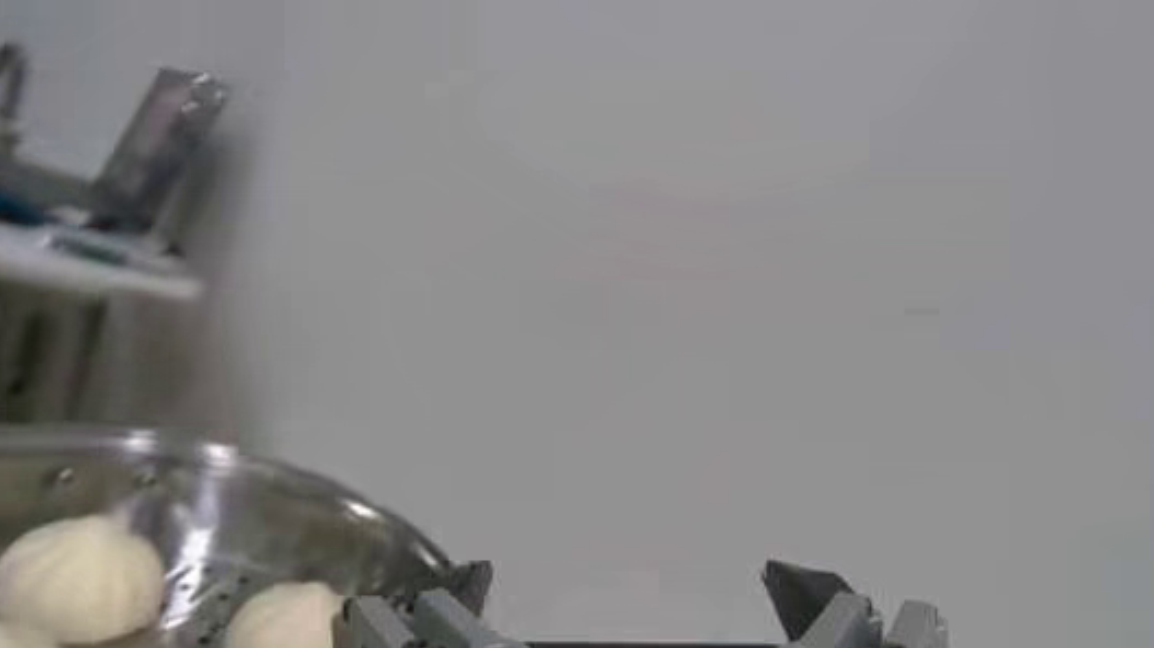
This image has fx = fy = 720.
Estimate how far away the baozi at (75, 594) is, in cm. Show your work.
Real span ~ 6.6 cm
Endpoints: (75, 519), (75, 642)
Span in pixels = 642 - 519 = 123 px
Distance = focal length * real span / span in pixels = 720 * 6.6 / 123 = 38.6 cm
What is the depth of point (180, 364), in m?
1.160
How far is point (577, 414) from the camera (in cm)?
60.1
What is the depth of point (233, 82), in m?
1.130
